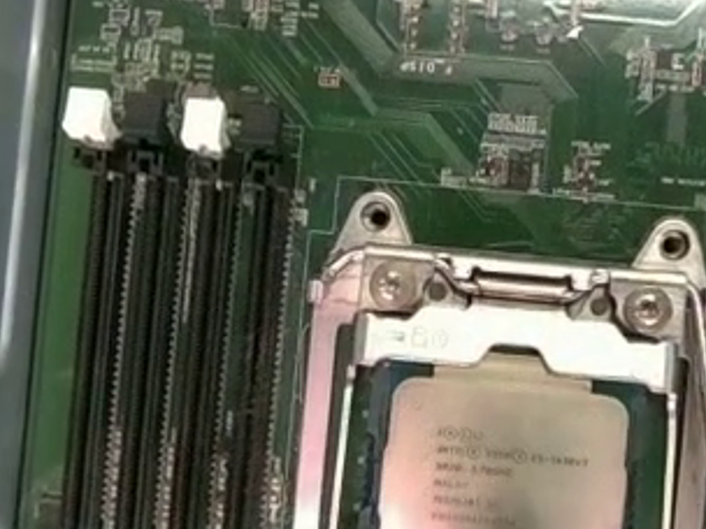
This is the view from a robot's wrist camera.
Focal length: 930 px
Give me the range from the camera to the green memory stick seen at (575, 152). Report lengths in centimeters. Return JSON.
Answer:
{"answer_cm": null}
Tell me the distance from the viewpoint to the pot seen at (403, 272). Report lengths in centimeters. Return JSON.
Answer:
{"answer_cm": null}
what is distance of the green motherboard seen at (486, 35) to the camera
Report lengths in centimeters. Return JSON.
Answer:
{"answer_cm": 17.1}
